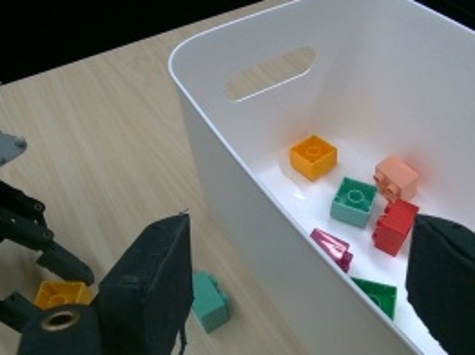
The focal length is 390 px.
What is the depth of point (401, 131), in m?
0.333
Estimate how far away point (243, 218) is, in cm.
23.7
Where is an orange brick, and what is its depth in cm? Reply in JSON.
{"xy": [314, 156], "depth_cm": 35.5}
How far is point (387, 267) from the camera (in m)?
0.311
